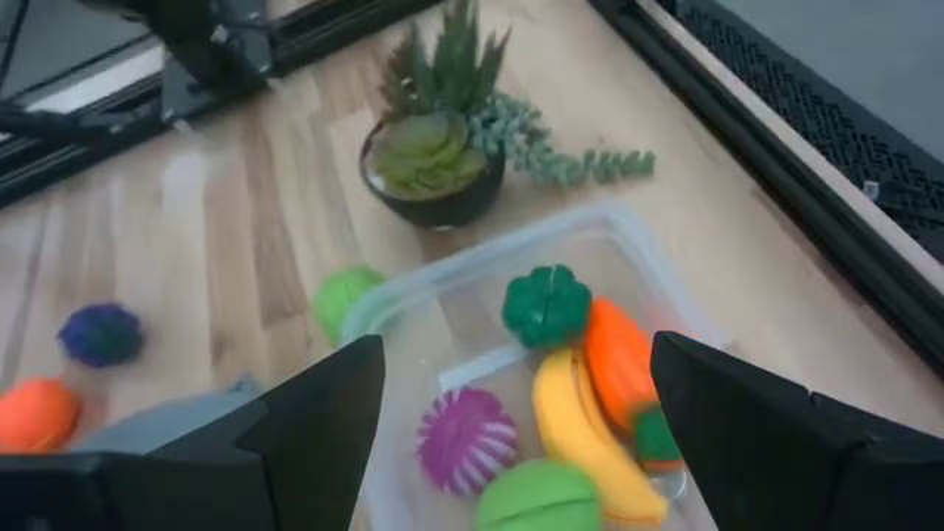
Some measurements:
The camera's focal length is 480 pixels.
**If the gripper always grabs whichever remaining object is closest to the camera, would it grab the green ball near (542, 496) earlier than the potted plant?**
yes

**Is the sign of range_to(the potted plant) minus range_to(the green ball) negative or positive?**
positive

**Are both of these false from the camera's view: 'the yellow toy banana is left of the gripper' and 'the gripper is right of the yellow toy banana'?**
yes

